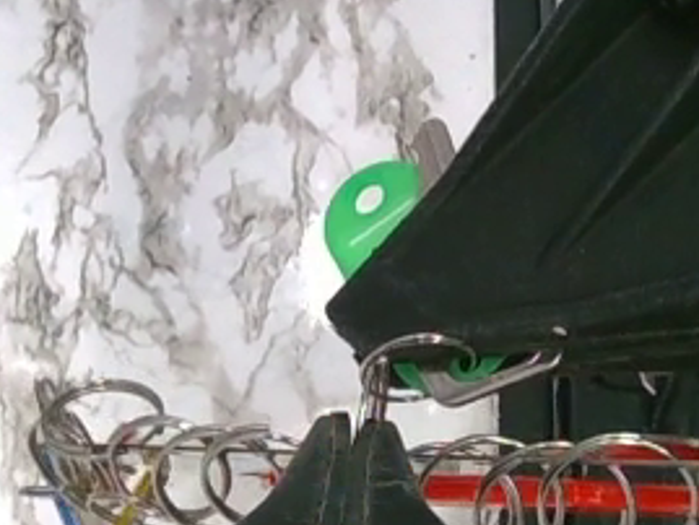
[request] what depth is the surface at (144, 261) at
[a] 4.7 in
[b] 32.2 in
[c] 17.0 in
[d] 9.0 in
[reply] c
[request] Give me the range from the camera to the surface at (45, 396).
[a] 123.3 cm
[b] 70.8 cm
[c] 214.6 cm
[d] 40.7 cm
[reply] d
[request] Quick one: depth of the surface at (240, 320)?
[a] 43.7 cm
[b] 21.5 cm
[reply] a
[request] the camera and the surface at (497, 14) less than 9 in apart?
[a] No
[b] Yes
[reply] a
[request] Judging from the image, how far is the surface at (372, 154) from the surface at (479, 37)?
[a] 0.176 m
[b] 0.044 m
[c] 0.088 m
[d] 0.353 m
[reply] c
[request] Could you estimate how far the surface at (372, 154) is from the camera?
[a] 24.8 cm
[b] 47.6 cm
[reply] b
